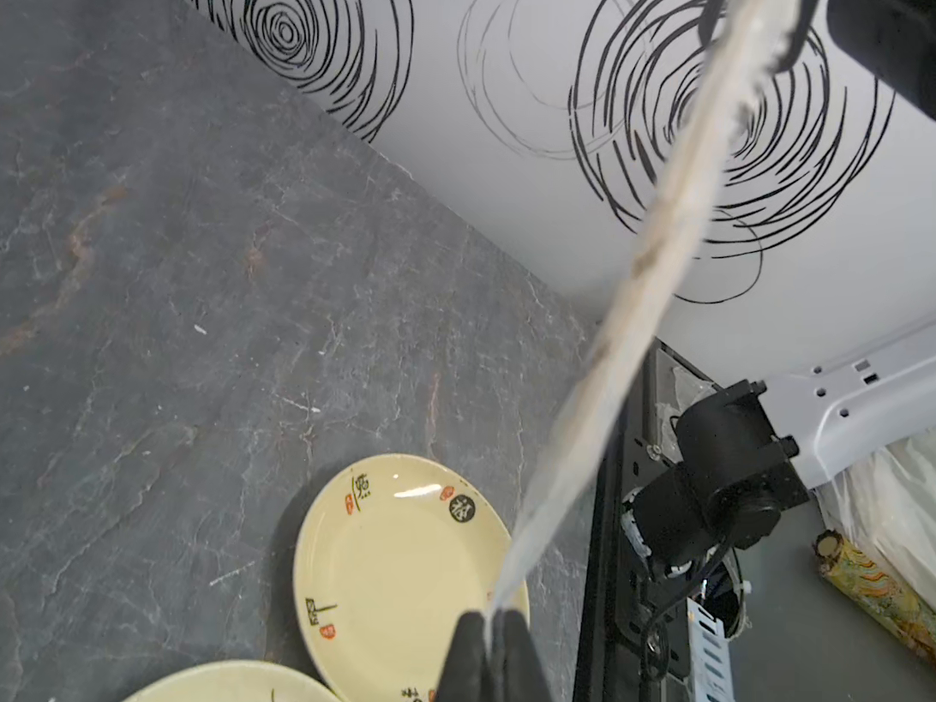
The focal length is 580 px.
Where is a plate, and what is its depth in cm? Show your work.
Location: (404, 541)
Edge pixels: (333, 689), (443, 466)
Size in the image = √((443 - 333)² + (689 - 466)²) = 249 px
Real size ≈ 14.0 cm
Depth = focal length × real size / size in the image = 580 × 14.0 / 249 = 32.6 cm
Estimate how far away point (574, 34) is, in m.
0.599
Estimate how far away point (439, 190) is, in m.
0.718
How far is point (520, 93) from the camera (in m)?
0.639
